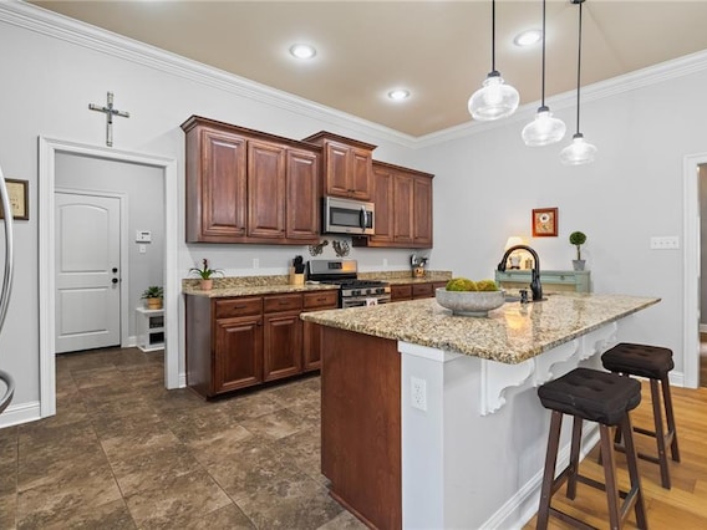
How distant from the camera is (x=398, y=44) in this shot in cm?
315

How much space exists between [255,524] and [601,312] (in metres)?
1.89

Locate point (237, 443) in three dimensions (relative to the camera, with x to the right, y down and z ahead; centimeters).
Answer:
(-74, 113, 240)

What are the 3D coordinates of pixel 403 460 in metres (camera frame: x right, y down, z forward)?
(0.19, 0.75, 1.46)

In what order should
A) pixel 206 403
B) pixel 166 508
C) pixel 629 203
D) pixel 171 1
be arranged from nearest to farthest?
pixel 166 508
pixel 171 1
pixel 206 403
pixel 629 203

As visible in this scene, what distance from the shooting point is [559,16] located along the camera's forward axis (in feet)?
9.25

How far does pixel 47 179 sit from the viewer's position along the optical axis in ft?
9.08

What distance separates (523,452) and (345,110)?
400 centimetres

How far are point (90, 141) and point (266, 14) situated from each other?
65.9 inches

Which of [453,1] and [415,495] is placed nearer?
[415,495]

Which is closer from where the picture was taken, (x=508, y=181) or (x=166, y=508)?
(x=166, y=508)

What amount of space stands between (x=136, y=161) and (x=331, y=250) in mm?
2236

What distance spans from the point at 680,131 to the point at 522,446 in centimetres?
347

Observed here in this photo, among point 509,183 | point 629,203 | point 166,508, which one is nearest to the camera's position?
point 166,508

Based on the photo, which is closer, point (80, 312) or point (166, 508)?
point (166, 508)

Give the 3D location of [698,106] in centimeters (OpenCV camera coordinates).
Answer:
(305, -140, 344)

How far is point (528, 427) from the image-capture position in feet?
6.03

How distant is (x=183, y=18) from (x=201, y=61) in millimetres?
649

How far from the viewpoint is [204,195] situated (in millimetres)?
3283

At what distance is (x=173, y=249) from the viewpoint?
337 cm

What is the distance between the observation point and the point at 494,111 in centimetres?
202

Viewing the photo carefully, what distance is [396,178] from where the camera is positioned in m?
5.11

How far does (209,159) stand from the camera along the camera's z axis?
130 inches
